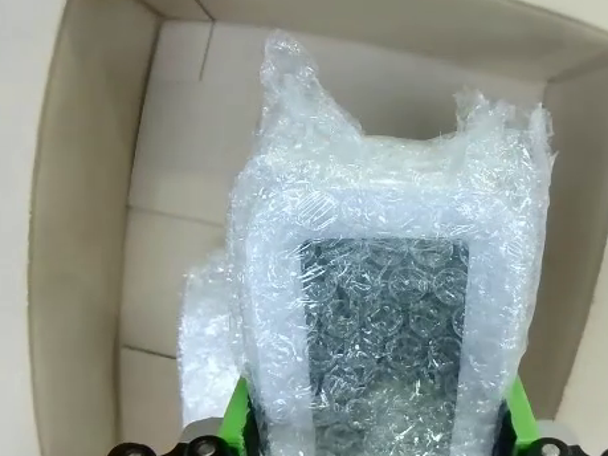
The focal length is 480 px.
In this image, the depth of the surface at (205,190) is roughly 29 cm.
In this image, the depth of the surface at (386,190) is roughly 10 cm.
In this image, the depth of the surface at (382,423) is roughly 11 cm.
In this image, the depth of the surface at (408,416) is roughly 11 cm.
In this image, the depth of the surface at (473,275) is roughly 10 cm.
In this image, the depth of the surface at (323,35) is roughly 27 cm.
